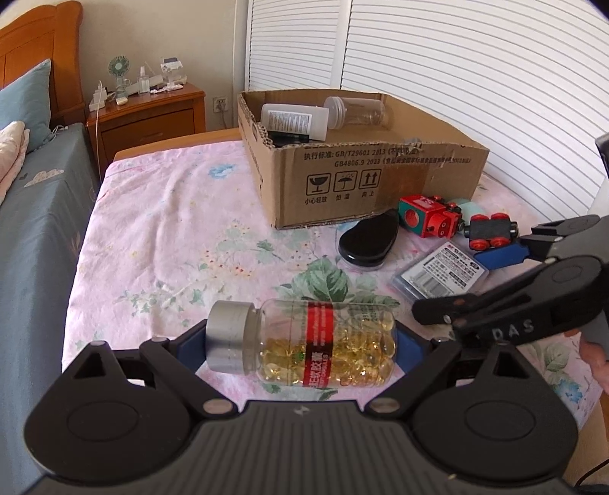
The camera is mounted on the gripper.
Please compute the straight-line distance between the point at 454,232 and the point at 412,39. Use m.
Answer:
0.562
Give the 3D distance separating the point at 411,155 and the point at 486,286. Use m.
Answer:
0.134
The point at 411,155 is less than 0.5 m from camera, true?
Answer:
yes
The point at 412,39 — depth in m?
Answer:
0.487
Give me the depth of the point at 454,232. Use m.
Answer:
0.237
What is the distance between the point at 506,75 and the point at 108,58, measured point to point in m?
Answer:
1.450
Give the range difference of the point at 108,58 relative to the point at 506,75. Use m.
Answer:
0.461
